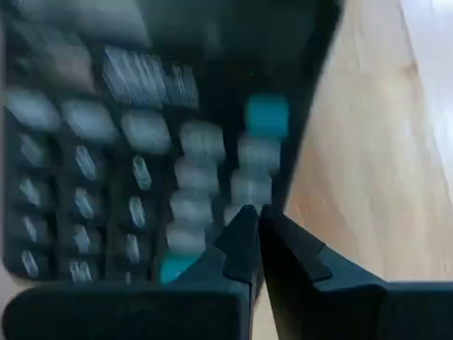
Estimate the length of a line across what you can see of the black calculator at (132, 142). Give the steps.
Physical size: about 10.2 cm
Endpoints: (2, 142), (300, 142)
Size in pixels = 300 - 2 = 298 px
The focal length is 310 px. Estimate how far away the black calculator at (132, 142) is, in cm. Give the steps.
Distance = focal length * physical size / size in pixels = 310 * 10.2 / 298 = 10.6 cm
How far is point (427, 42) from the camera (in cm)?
17.5
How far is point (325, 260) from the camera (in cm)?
6.7
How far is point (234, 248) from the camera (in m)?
0.072
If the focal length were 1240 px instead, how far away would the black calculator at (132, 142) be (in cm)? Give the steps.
Distance = focal length * physical size / size in pixels = 1240 * 10.2 / 298 = 42.4 cm
